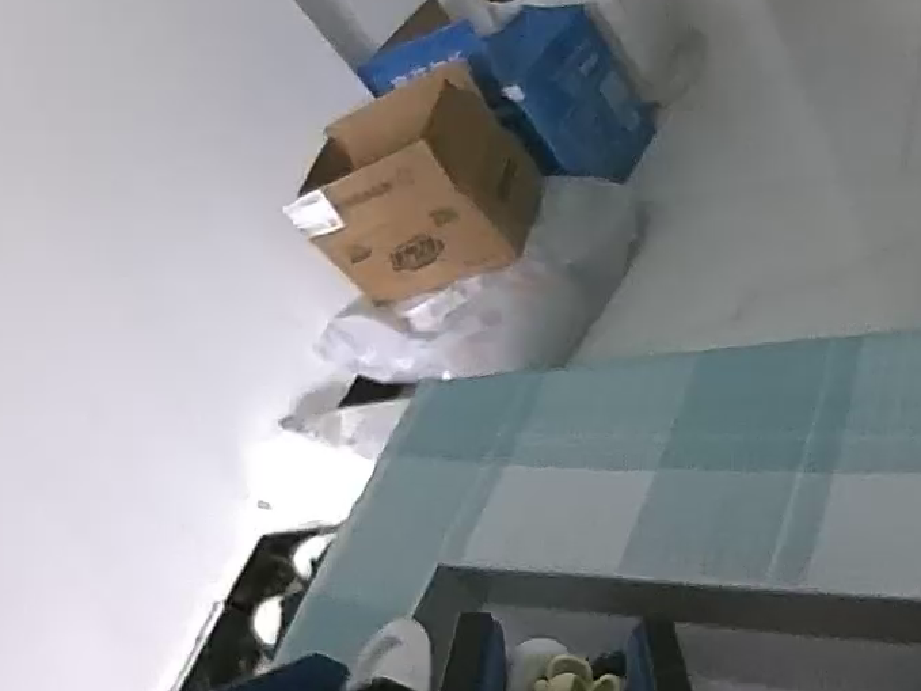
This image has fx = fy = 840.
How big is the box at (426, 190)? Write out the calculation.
True size ≈ 30.3 cm
Opposite edges: (323, 253), (513, 138)
Apparent size = √((513 − 323)² + (253 − 138)²) = 222 px
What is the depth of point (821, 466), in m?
0.272
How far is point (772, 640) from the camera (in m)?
0.199
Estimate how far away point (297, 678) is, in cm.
17.8
